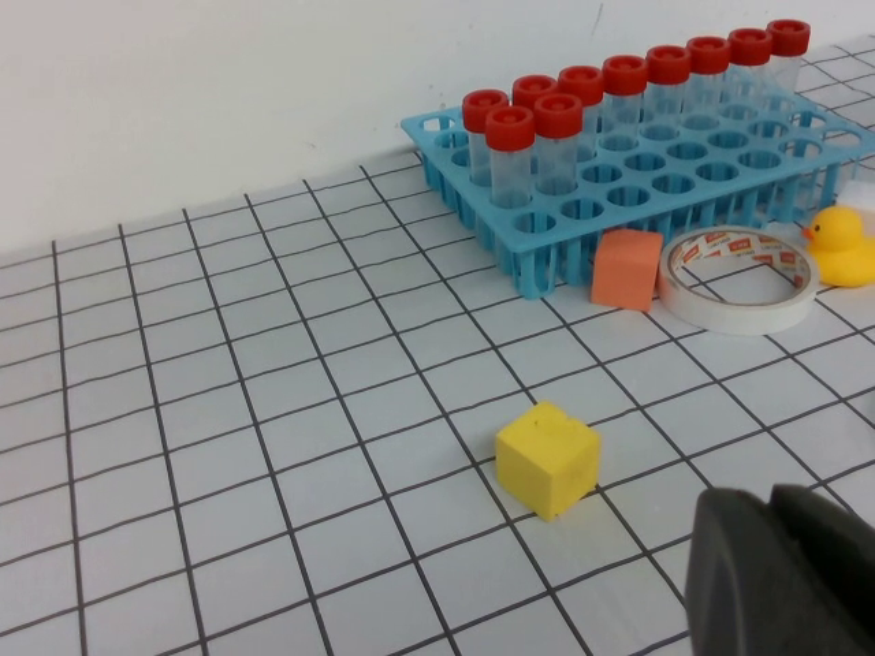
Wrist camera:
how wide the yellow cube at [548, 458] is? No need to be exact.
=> In reality, the yellow cube at [548, 458] is 5 cm wide.
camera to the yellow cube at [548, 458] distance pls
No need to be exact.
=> The yellow cube at [548, 458] lies at roughly 37 cm from the camera.
